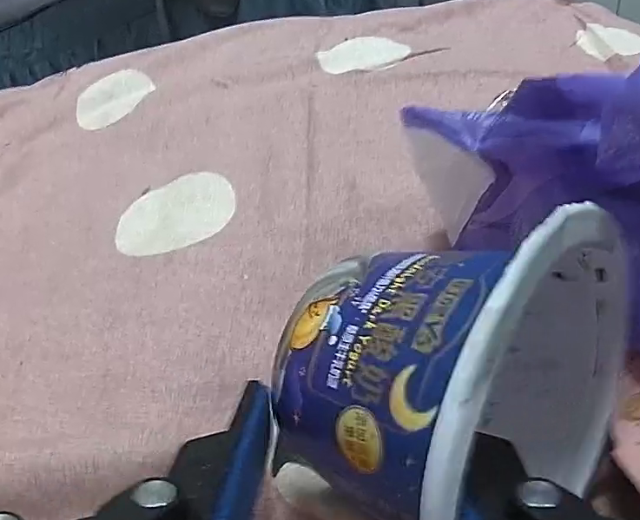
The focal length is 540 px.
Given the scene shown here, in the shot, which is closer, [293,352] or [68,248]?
[293,352]

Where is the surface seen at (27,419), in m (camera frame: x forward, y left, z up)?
(0.189, 0.121, -0.065)

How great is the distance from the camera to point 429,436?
77 mm

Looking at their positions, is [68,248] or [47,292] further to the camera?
[68,248]

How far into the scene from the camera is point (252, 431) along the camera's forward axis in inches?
3.88

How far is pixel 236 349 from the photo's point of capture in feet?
0.656

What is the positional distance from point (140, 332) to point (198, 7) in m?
0.728

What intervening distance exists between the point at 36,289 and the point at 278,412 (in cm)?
19.2

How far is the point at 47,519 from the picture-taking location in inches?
5.61

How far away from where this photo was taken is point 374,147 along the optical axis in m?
0.284

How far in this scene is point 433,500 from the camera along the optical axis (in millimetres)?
72

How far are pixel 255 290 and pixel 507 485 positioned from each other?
0.516ft

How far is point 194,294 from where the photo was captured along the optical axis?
8.97 inches

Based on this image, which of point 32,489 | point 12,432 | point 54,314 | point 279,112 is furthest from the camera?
point 279,112

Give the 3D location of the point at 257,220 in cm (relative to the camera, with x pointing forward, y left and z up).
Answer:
(25.9, 3.0, 1.9)

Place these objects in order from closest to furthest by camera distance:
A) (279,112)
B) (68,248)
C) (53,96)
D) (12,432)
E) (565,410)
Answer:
1. (565,410)
2. (12,432)
3. (68,248)
4. (279,112)
5. (53,96)

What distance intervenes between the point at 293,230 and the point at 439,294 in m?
0.160

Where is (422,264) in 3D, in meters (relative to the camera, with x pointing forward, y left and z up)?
(0.106, -0.020, -0.001)

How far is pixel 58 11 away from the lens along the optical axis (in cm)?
87.0

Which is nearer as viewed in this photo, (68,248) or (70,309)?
(70,309)

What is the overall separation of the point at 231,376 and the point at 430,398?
0.122 metres

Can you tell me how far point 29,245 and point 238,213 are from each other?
13.0 cm

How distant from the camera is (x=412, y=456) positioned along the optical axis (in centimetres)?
8.0
